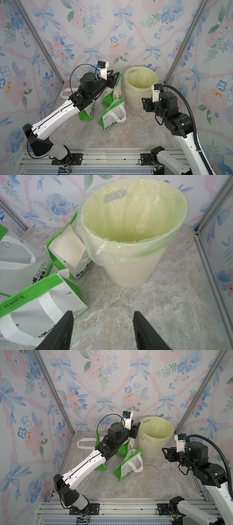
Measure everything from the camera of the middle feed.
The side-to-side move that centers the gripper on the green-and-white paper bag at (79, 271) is 119 millimeters left.
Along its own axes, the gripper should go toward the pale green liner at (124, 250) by 34 millimeters right and 10 millimeters up.
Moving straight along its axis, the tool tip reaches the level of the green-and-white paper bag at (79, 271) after 329 millimeters.
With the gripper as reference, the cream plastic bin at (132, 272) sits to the right.
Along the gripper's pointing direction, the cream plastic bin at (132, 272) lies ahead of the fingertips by 205 millimeters.
